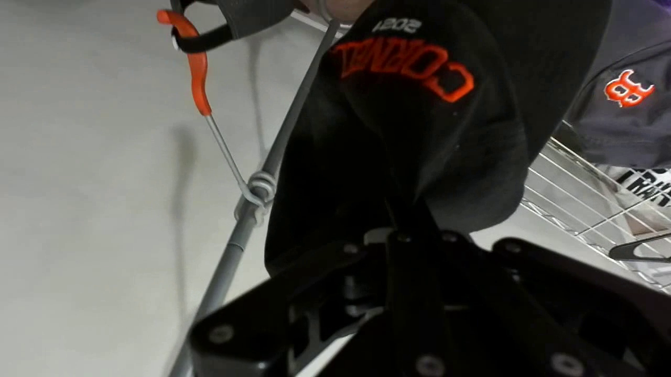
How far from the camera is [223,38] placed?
46.8 cm

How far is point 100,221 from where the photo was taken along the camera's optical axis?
0.69 m

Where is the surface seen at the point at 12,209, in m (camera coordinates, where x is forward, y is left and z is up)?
(0.648, 0.548, -0.034)

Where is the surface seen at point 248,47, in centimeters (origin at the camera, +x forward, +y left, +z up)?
(119.4, 27.7, 44.0)

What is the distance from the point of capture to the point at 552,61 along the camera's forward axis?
0.17 meters

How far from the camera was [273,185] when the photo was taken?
67.8cm

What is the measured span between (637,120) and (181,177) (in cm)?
76.3

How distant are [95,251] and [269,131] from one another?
19.14 inches

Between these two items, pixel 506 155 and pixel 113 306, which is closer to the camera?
pixel 506 155

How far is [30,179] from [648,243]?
3.678 ft

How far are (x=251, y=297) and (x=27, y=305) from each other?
0.66 metres

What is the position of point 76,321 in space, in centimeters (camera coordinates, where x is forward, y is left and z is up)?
(58.2, 39.5, -20.0)

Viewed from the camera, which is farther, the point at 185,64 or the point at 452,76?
the point at 185,64

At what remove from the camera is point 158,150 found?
828mm

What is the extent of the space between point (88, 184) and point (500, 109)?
77.4 cm

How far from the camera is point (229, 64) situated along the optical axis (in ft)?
3.63

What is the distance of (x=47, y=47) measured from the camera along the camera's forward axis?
0.89 m

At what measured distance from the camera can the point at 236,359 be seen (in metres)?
0.08

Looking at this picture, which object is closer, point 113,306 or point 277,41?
point 113,306

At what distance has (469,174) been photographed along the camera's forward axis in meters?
0.17

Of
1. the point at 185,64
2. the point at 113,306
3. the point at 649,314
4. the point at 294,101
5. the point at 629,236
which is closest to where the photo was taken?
the point at 649,314

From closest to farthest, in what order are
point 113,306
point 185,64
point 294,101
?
1. point 113,306
2. point 294,101
3. point 185,64

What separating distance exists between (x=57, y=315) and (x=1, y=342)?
2.66 inches
